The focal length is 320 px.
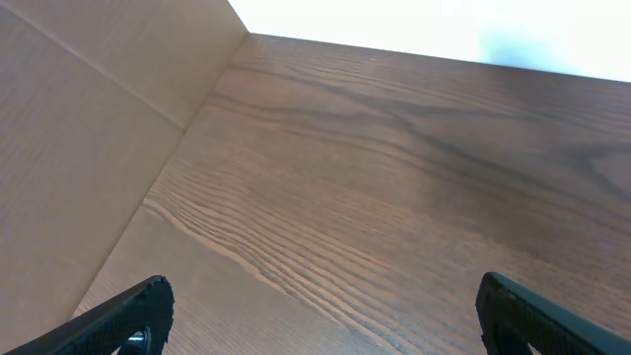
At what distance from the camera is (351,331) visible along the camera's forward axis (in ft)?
1.092

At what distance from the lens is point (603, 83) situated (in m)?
0.341

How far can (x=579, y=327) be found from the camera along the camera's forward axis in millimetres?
63

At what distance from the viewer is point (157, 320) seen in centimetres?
8.7

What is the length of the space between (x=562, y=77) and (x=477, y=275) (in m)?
0.246

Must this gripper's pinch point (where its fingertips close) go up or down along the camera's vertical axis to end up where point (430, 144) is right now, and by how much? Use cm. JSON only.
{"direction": "up", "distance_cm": 7.4}

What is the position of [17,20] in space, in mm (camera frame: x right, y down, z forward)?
(-312, -164, 331)

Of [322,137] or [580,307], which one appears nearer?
[580,307]

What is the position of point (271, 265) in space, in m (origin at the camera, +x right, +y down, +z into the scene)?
(-0.056, 0.107, 0.393)

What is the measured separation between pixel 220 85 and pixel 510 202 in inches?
18.69

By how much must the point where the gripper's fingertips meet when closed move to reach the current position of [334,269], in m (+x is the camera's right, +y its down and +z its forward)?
(0.021, 0.070, 0.269)

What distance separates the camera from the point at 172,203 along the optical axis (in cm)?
49.0

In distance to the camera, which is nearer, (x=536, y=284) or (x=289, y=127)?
(x=536, y=284)

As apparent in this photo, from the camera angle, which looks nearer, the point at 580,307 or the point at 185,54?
the point at 580,307

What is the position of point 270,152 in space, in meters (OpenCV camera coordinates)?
(-0.067, -0.037, 0.462)

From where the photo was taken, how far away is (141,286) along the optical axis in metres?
0.084

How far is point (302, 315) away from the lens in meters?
0.357

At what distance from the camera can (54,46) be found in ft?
1.185

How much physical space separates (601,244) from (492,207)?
93 millimetres

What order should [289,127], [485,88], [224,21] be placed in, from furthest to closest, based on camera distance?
[224,21]
[289,127]
[485,88]

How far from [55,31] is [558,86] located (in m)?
0.571

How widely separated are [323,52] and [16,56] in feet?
1.235

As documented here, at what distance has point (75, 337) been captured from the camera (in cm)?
6.2

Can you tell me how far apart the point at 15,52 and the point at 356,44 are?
412 mm

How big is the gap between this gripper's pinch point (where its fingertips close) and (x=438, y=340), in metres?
0.268

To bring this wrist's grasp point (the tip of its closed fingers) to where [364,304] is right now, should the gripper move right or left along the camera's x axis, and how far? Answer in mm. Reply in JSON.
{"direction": "right", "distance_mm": 51}

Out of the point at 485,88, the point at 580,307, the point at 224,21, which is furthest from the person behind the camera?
the point at 224,21
